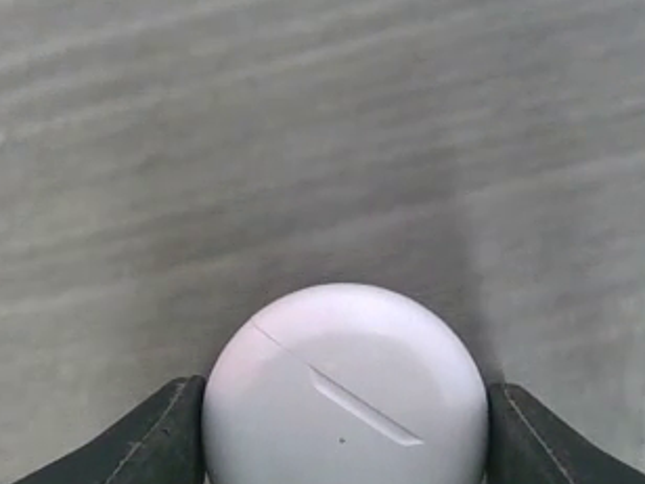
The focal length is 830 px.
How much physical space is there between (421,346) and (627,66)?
0.213 ft

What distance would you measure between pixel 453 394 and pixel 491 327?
0.077 ft

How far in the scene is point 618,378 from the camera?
146mm

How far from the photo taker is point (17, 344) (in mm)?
157

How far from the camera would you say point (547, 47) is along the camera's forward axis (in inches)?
5.91

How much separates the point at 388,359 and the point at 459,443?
0.058 feet

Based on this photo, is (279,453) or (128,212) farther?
(128,212)

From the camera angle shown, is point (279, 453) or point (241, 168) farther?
point (241, 168)

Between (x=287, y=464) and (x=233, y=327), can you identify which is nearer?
(x=287, y=464)

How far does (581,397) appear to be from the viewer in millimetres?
146

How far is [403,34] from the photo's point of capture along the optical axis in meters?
0.15

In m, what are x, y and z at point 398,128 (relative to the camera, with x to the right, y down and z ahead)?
(0.014, -0.020, 0.152)

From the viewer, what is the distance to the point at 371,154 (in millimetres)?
152

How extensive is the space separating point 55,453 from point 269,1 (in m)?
0.09

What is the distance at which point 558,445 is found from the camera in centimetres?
10.7

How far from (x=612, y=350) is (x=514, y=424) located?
37mm

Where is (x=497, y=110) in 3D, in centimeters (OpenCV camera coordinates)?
(3.2, -2.4, 15.0)

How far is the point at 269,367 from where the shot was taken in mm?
131

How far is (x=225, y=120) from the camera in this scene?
15.5cm

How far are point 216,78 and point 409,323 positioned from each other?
0.06 m

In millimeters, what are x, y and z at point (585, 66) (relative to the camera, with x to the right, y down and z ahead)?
(48, -32, 149)
